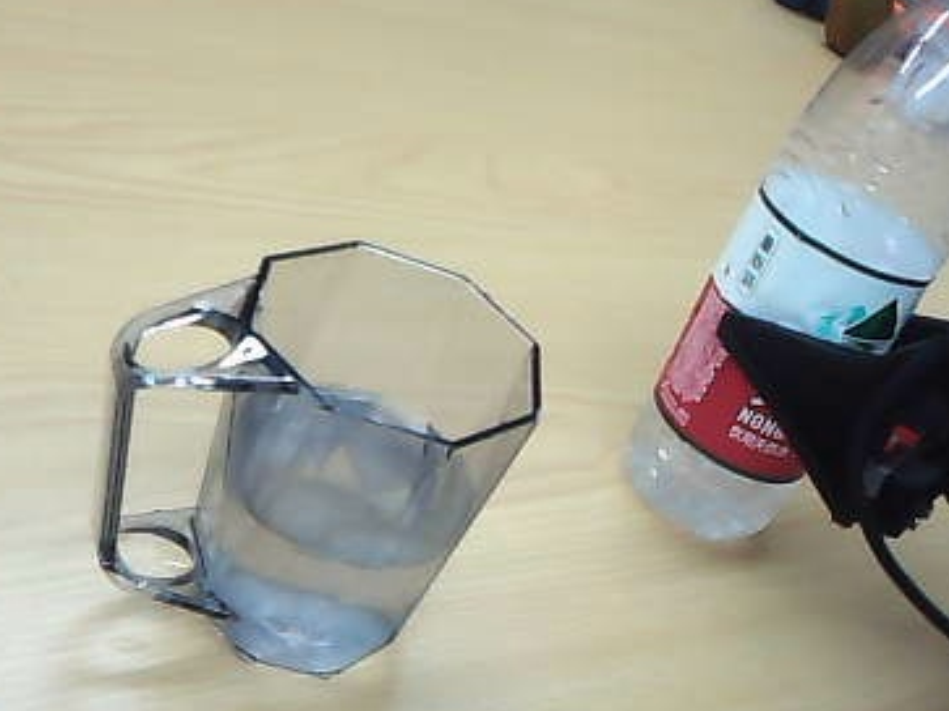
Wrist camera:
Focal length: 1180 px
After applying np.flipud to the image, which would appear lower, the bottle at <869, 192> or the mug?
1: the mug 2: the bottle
2
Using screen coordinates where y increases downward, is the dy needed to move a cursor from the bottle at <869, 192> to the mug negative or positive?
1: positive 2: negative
1
